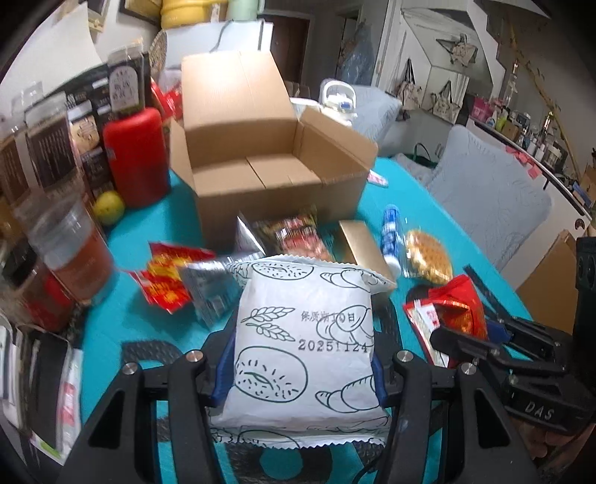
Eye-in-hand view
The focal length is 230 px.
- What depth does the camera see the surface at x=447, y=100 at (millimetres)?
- 1651 millimetres
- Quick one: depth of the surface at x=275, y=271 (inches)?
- 3.8 inches
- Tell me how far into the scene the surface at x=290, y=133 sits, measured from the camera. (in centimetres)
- 44.0 centimetres
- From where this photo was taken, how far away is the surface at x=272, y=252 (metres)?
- 0.248 metres
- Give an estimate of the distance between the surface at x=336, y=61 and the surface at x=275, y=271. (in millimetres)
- 3322 millimetres
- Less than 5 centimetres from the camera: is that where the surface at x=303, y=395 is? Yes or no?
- no
